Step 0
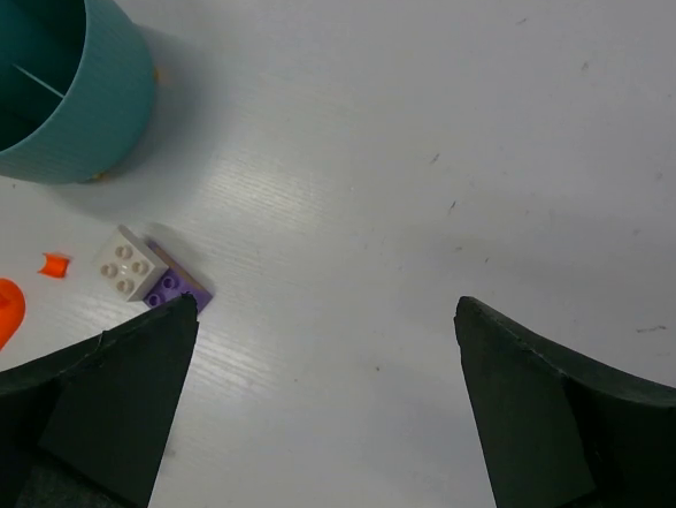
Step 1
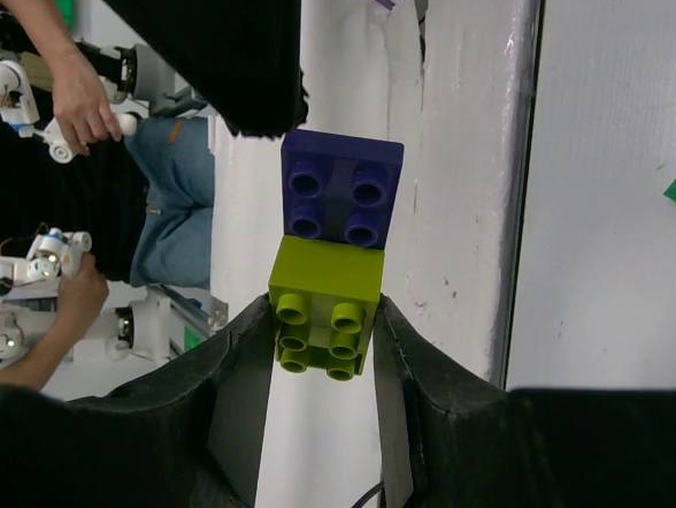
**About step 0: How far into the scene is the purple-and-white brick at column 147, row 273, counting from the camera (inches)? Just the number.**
12

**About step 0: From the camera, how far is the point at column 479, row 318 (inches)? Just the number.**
5

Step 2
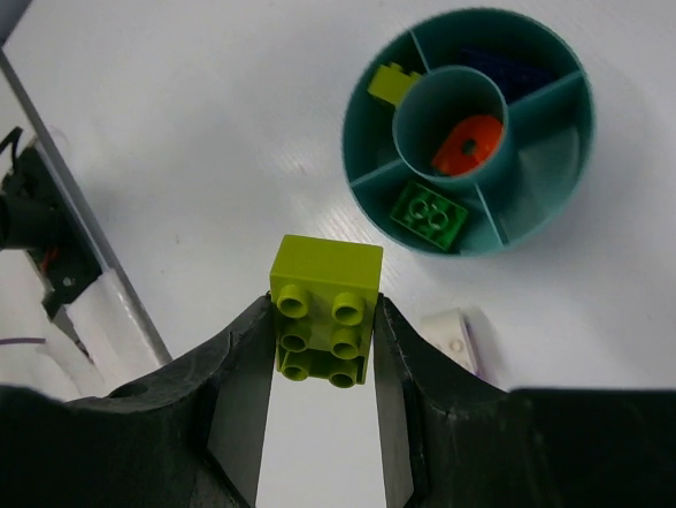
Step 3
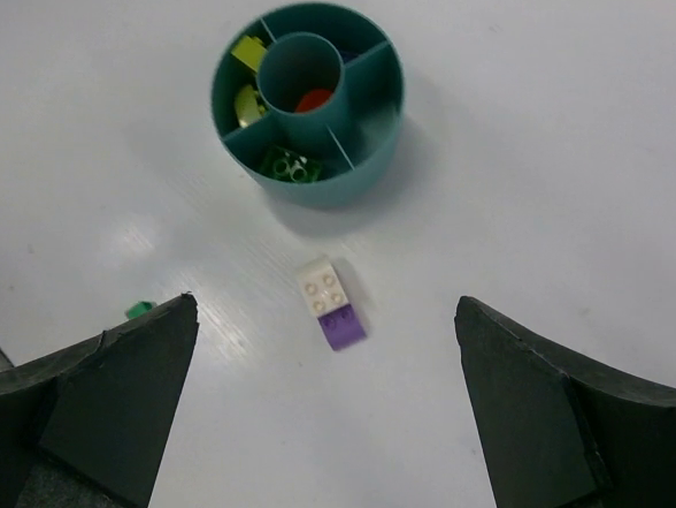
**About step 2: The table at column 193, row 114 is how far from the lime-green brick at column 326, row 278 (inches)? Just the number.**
16

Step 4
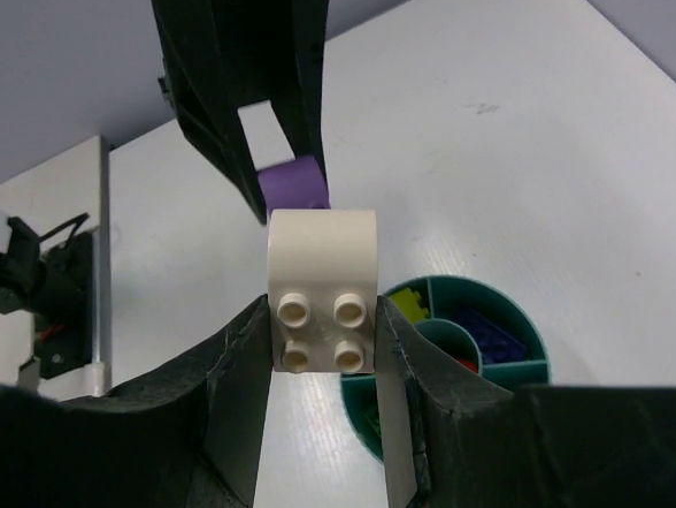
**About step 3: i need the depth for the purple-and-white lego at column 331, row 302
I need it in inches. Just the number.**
15

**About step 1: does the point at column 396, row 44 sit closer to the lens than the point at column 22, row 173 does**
Yes.

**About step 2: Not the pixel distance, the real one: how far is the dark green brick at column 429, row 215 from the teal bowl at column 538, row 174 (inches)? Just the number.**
3

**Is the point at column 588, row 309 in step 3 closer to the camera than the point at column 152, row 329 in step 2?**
Yes.

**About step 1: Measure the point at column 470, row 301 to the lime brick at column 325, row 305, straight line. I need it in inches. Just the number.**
9

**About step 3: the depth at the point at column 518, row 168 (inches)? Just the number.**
16

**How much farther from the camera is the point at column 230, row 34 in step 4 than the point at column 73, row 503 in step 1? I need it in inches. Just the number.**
7

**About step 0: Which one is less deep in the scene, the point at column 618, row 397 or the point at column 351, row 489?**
point at column 618, row 397

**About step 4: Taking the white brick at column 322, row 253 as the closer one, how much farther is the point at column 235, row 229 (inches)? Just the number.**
17

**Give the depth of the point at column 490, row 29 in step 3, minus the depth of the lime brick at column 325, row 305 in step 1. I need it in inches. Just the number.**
12

